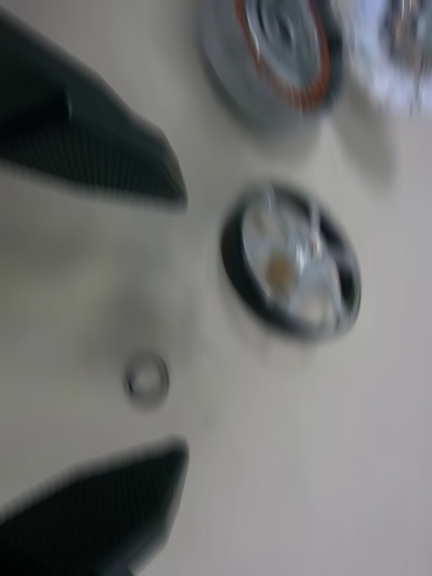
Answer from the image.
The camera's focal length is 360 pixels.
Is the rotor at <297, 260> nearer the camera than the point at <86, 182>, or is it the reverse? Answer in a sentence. The point at <86, 182> sits closer.
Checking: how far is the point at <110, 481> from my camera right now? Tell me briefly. Looks like 0.083 m.
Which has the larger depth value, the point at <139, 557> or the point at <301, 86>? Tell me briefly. The point at <301, 86>, by depth.
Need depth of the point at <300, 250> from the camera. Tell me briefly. Close to 0.186 m.
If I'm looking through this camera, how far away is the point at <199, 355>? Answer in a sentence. I'd estimate 0.163 m.
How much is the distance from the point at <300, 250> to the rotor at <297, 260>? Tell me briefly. 0.006 m
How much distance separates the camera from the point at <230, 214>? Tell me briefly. Somewhere near 0.177 m.
